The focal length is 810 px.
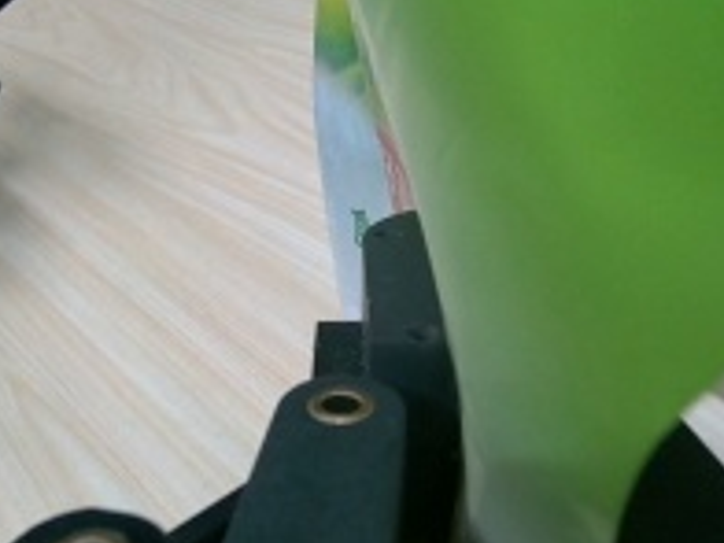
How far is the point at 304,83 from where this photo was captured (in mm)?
445

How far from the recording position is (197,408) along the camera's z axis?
13.79 inches

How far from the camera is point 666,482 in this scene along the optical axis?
6.6 centimetres

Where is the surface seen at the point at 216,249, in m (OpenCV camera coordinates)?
(-0.072, -0.011, 0.399)

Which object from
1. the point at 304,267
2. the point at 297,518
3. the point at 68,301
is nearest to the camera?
the point at 297,518

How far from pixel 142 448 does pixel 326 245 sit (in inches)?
4.75

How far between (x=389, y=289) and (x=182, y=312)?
12.10 inches

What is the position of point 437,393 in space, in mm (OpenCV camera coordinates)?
(8, 12, 83)

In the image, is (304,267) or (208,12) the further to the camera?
(208,12)

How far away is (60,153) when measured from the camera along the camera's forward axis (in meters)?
0.485

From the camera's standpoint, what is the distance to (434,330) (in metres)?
0.084

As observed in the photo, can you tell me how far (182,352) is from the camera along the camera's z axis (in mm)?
370

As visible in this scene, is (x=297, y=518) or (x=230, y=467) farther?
(x=230, y=467)

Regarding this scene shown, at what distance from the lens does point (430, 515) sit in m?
0.085

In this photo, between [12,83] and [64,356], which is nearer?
[64,356]

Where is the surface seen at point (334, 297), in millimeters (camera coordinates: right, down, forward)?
(-12, 11, 358)

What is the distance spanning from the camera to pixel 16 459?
0.367 metres

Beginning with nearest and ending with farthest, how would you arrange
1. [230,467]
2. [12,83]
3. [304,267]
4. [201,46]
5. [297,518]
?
[297,518], [230,467], [304,267], [201,46], [12,83]

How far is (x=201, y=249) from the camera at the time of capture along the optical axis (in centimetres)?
40.3

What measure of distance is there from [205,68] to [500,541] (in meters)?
0.449

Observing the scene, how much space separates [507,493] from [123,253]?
37.4 centimetres

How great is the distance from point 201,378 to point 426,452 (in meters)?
0.288

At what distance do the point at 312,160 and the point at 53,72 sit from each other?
9.42 inches
